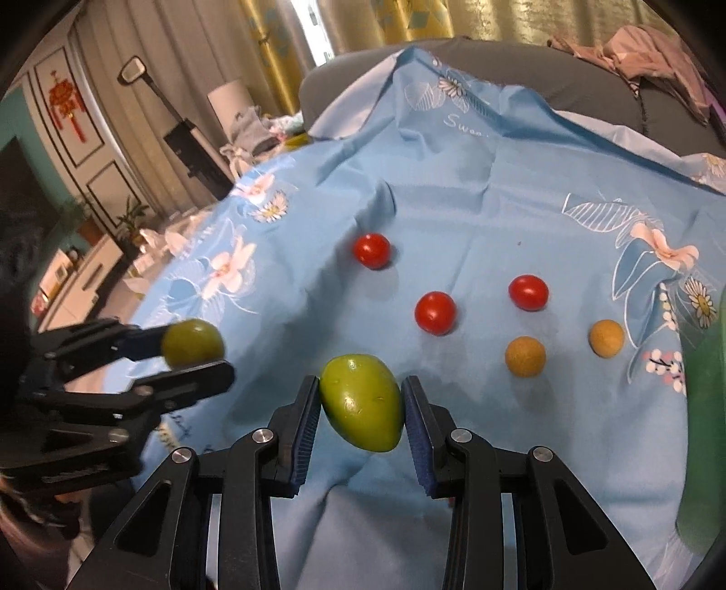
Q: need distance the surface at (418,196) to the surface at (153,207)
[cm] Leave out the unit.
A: 239.3
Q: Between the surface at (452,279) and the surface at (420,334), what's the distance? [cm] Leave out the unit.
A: 5.8
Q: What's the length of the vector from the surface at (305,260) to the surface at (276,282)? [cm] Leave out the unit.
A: 3.5
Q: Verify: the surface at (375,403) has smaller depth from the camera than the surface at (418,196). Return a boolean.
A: True
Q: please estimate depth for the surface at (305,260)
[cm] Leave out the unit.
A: 26.5
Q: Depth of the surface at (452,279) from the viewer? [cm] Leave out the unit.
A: 21.7
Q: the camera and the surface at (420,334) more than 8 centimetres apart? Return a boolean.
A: True
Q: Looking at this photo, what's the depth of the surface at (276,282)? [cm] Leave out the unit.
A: 25.8
